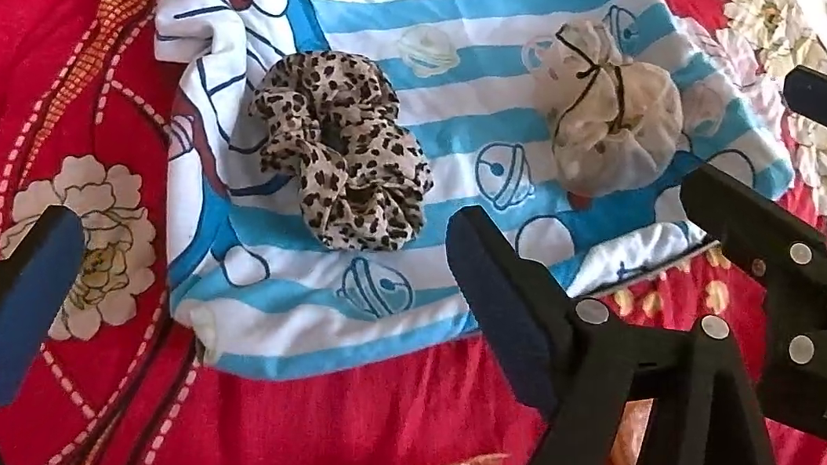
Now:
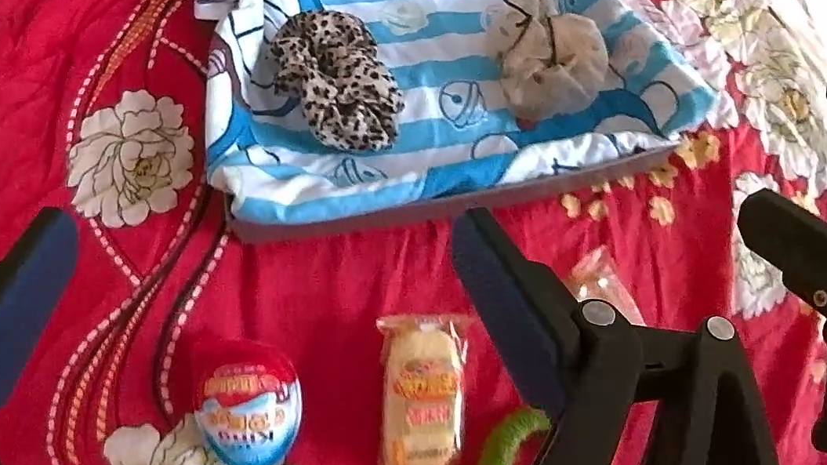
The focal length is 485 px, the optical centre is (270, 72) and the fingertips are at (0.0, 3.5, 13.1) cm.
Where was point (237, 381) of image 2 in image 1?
out of view
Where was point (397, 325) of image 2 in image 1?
out of view
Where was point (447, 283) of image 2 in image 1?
[476, 408]
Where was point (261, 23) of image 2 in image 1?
[243, 68]
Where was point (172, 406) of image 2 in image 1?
out of view
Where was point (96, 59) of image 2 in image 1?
[33, 107]
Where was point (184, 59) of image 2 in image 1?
[142, 112]
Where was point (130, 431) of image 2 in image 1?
out of view
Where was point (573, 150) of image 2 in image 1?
[641, 247]
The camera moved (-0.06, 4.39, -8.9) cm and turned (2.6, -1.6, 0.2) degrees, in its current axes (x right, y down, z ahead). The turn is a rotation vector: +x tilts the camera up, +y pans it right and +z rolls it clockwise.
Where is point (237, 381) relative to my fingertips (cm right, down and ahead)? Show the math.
Same point in image 1: out of view, so can't triangulate
Estimated depth ≈ 19.4 cm
Right of the camera ≈ -1.6 cm
Down from the camera ≈ 14.5 cm
From the fingertips = (right, down, depth) − fingertips = (-1.6, 14.5, 19.4) − (0.0, 3.5, 13.1) = (-1.6, 11.0, 6.3) cm
Would closing now pinch that exact spot? no
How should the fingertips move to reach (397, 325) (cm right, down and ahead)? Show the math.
Same point in image 1: out of view, so can't triangulate
Estimated depth ≈ 22.0 cm
Right of the camera ≈ 6.6 cm
Down from the camera ≈ 13.1 cm
From the fingertips = (right, down, depth) − fingertips = (6.6, 13.1, 22.0) − (0.0, 3.5, 13.1) = (6.6, 9.6, 8.9) cm
Would closing now pinch that exact spot? no
